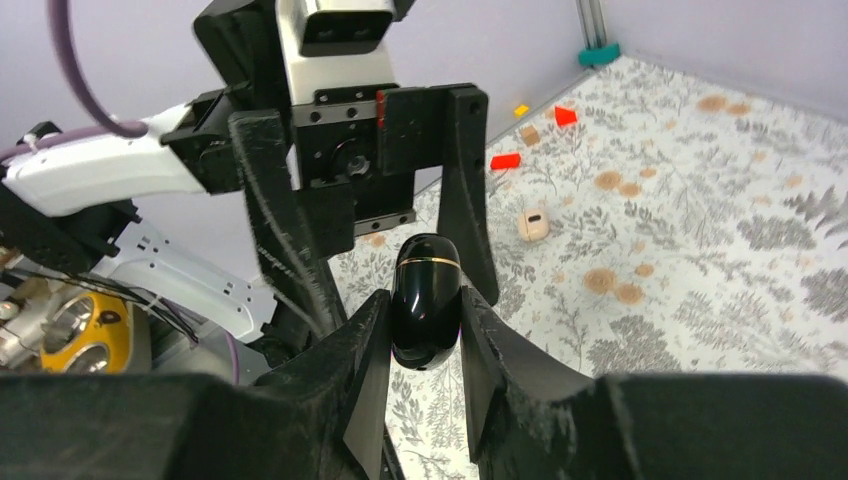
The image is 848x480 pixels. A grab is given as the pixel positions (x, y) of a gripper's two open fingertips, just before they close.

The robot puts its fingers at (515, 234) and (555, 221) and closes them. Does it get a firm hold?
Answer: Yes

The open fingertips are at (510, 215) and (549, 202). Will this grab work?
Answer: No

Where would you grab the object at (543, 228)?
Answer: [[515, 236], [555, 220]]

